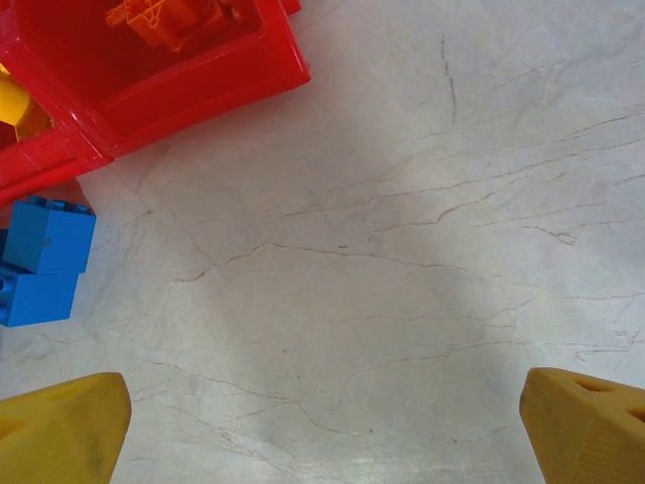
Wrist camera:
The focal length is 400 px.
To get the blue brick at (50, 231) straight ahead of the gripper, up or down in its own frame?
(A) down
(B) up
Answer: A
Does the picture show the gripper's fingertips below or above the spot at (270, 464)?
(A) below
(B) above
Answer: B
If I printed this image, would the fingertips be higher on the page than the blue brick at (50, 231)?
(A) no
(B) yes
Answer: A
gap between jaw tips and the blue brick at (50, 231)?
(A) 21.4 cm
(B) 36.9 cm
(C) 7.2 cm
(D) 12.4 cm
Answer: A
